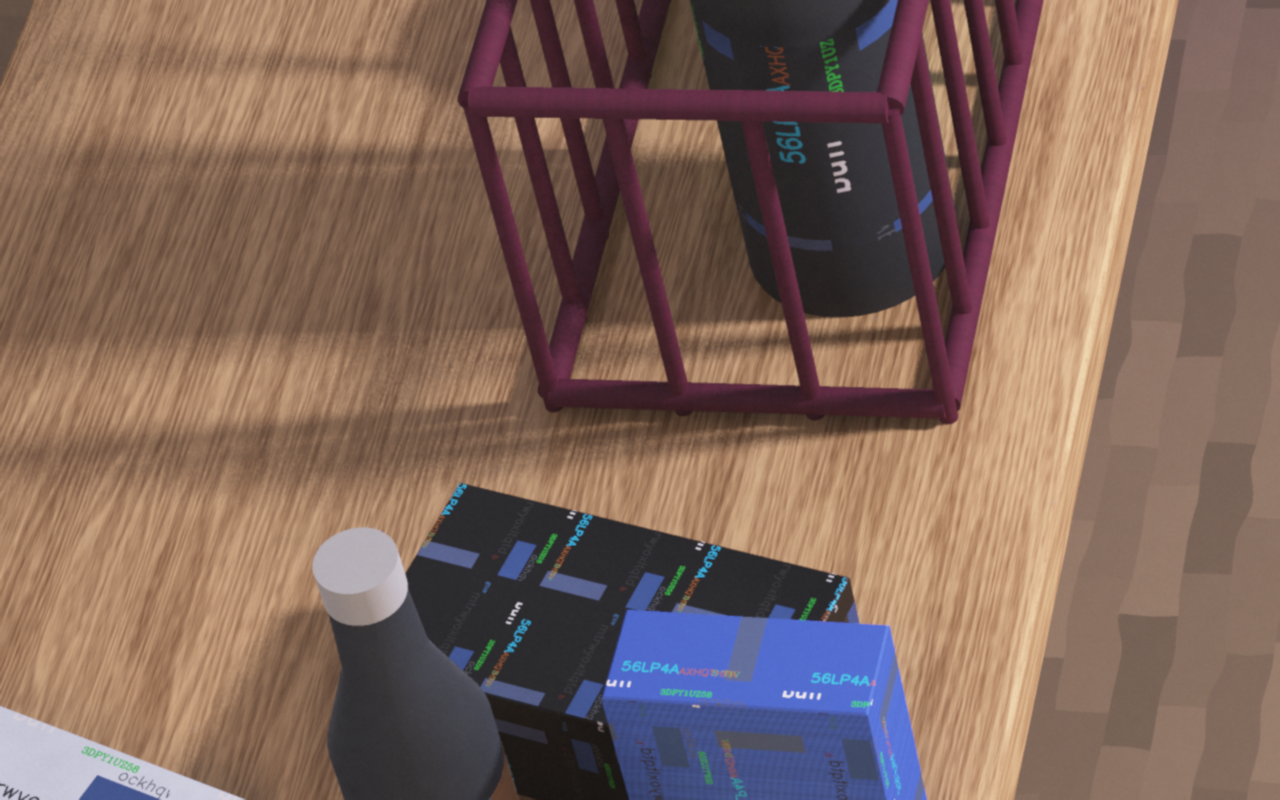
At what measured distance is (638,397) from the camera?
2.214 meters

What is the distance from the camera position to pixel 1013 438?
2180 millimetres

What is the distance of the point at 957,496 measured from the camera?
216.4 centimetres

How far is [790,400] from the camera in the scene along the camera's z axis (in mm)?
2198

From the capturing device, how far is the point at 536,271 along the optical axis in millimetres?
2288

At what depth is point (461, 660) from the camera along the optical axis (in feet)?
6.787

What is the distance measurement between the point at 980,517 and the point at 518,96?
0.819ft

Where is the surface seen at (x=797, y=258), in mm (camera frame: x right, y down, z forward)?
(64, -57, 2220)

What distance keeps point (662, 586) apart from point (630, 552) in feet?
0.074

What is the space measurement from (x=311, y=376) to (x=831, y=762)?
0.427m

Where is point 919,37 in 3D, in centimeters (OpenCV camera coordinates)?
(10.7, -13.8, 208.8)

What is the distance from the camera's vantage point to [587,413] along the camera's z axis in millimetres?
2228

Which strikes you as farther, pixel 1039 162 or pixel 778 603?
pixel 1039 162

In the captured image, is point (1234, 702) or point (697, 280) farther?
point (1234, 702)

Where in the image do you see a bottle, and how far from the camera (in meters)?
(400, 688), 1.910 meters

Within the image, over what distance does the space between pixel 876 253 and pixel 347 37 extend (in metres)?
0.311

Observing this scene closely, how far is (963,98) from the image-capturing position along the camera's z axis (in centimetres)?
218.8

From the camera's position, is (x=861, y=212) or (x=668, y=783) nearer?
(x=668, y=783)
